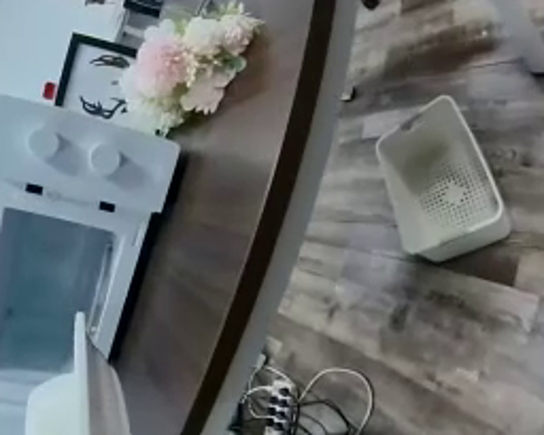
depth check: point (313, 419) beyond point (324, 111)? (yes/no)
Yes
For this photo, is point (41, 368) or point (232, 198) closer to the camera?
In the depth comparison of point (41, 368) and point (232, 198), the closer one is point (232, 198).
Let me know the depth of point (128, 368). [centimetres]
From where the picture was taken, point (128, 368) is about 40 centimeters away.
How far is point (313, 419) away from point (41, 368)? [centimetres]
From point (313, 419) to point (41, 368) it is 90 centimeters.
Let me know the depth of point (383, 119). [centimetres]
Point (383, 119) appears at a camera distance of 126 centimeters.
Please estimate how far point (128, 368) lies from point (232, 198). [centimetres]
The distance separating point (128, 368) and point (232, 198) is roughly 30 centimeters.
